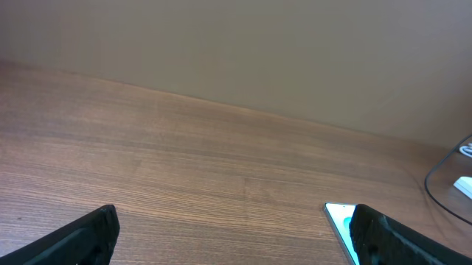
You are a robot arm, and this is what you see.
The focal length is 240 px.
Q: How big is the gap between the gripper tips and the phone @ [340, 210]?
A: approximately 12.8 inches
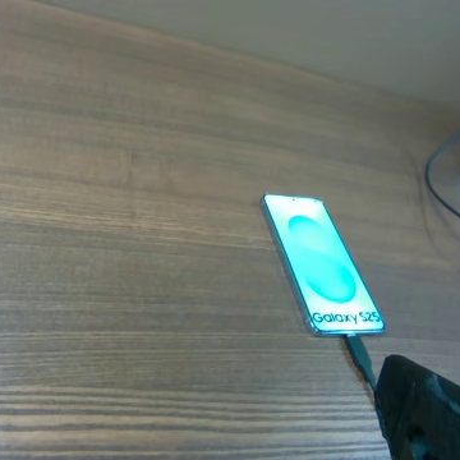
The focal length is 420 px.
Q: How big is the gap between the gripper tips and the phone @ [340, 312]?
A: approximately 10.4 inches
